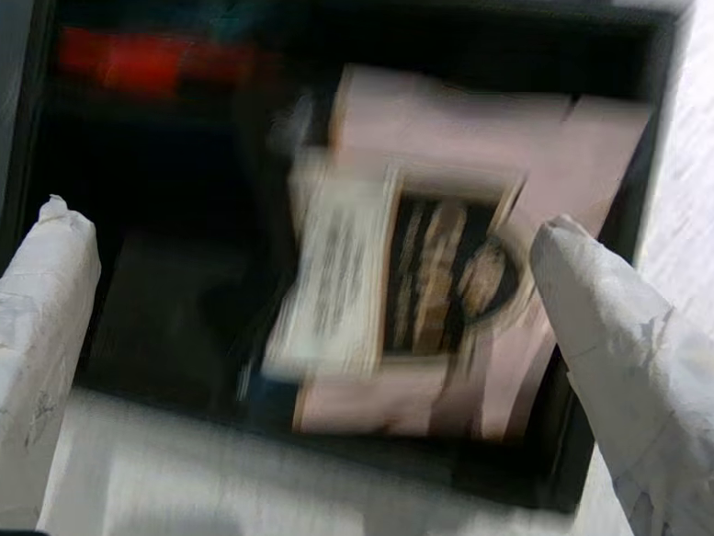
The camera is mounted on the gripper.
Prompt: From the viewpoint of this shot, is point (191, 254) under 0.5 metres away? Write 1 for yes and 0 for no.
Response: 1

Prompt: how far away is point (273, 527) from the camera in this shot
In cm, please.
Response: 20.9

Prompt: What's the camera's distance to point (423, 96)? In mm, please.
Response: 142

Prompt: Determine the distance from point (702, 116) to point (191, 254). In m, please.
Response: 0.197

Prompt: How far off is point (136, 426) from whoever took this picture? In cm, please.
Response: 21.8

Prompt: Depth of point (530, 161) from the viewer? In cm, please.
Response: 14.5

